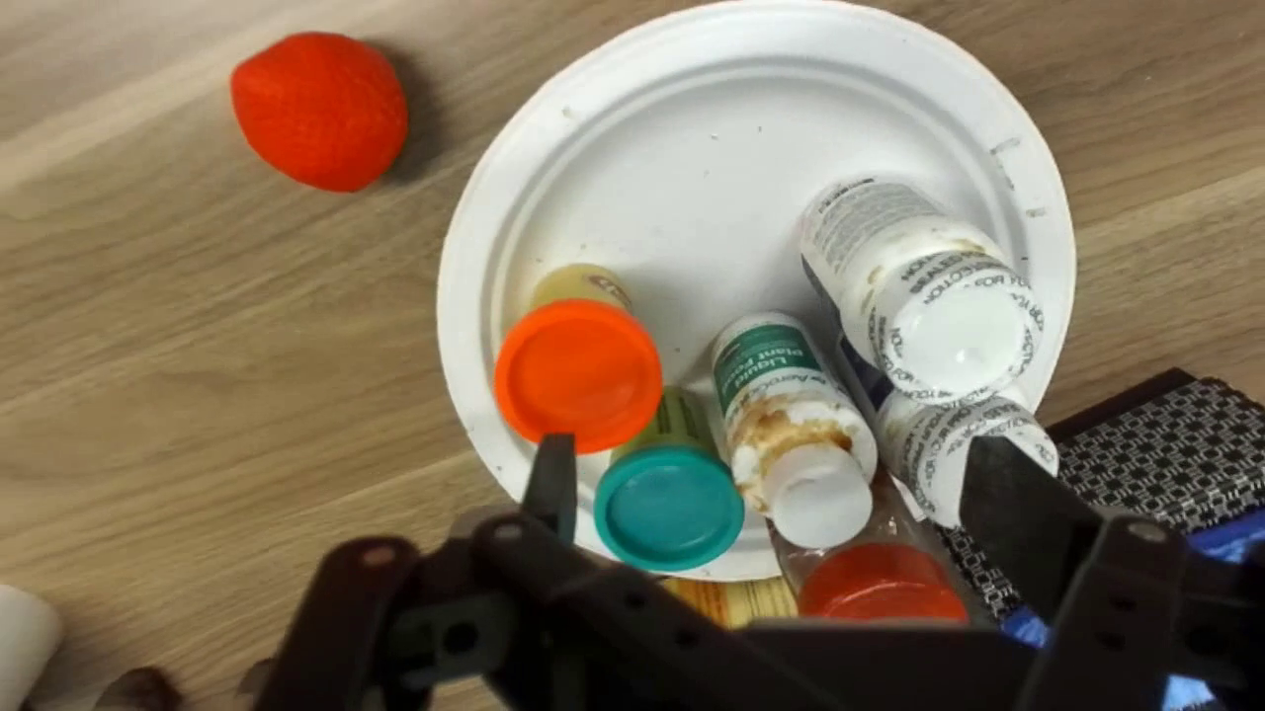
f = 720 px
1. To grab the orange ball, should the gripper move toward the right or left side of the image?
left
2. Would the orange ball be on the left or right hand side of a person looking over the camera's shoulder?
left
